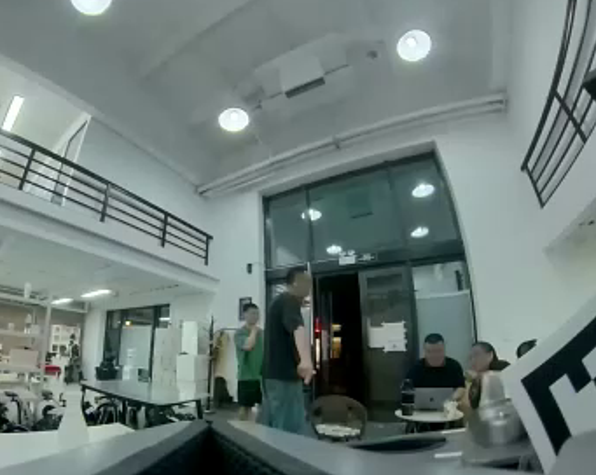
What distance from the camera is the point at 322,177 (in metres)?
5.550

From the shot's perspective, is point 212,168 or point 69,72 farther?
point 212,168

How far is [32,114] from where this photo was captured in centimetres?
352.3

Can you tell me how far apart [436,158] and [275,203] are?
3231mm

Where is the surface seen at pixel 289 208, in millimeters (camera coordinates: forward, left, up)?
(5638, 170, 595)

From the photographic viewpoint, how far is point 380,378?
3.931 metres

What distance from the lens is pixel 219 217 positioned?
5.812 m

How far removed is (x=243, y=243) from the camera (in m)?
5.353

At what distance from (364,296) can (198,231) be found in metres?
3.446

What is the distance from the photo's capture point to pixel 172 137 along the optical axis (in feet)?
16.141

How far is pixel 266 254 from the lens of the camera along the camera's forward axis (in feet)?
17.631

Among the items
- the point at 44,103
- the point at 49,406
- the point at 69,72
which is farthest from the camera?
the point at 44,103

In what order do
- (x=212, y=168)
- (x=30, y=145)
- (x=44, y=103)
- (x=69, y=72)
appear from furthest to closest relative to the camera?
(x=212, y=168) → (x=44, y=103) → (x=69, y=72) → (x=30, y=145)

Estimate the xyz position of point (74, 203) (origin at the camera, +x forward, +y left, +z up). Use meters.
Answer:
(2.893, 3.053, 0.649)

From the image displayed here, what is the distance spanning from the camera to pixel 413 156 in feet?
17.305

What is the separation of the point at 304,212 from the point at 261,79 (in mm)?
2534

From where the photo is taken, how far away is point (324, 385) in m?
4.116

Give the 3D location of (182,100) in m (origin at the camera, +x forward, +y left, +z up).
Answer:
(4.461, 1.930, 2.633)

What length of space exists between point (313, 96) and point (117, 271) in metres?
4.664

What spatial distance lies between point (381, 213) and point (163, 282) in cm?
426.3

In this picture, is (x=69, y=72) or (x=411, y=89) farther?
(x=411, y=89)

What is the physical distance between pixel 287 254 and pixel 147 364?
4201 mm

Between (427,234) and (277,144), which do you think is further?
(277,144)
